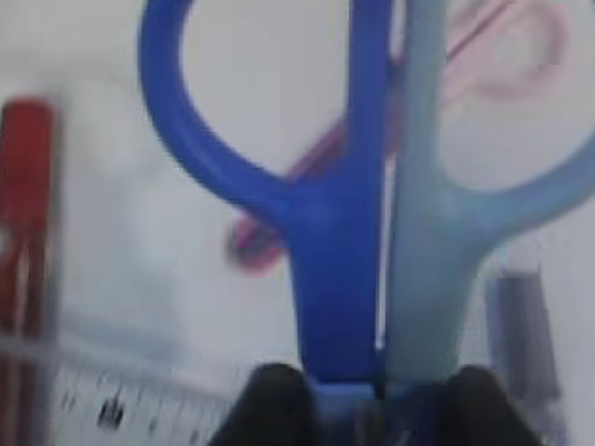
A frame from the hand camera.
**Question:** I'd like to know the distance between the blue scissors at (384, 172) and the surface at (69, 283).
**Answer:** 6.5 inches

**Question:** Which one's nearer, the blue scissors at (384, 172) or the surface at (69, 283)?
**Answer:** the blue scissors at (384, 172)

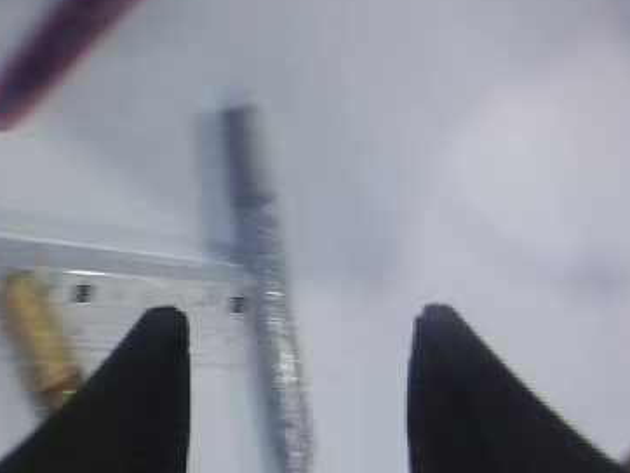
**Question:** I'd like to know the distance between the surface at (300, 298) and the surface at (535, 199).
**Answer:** 4.5 inches

